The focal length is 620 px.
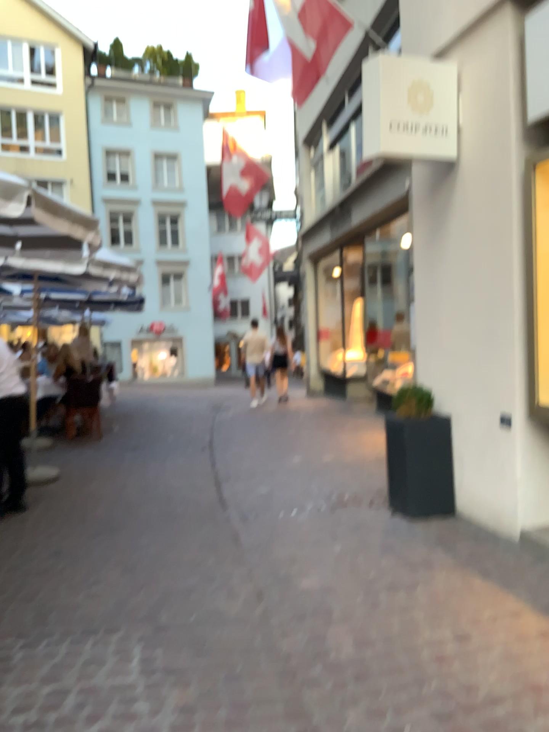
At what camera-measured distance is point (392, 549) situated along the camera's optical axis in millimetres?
3680

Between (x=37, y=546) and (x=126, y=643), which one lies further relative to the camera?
(x=37, y=546)

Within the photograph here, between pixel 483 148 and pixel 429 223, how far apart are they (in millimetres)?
835

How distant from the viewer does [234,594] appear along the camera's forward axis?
3.16m

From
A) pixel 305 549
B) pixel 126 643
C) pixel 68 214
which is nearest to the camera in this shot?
pixel 126 643

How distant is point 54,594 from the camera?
3188mm

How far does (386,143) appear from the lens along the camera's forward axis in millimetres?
3844

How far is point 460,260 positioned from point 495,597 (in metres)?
2.15

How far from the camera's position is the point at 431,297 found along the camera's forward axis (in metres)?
4.54

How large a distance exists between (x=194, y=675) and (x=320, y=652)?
532 millimetres

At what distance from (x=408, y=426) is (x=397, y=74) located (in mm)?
2290

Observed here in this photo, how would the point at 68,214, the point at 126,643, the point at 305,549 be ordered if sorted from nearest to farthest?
1. the point at 126,643
2. the point at 68,214
3. the point at 305,549

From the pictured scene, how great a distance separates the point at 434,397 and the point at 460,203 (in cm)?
145

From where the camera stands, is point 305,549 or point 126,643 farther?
point 305,549

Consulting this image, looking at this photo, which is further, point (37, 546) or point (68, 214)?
point (37, 546)

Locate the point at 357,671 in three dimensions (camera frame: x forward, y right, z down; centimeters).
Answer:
(243, 33, 124)

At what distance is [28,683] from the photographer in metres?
2.37

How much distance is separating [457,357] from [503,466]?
845mm

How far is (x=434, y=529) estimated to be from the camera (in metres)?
3.99

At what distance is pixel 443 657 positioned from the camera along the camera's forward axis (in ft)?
8.09

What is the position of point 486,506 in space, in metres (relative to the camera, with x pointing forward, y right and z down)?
(3.94, 1.36, 0.95)

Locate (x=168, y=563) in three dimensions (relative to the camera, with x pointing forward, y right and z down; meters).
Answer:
(3.59, -0.61, 1.20)

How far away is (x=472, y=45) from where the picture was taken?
3895 mm
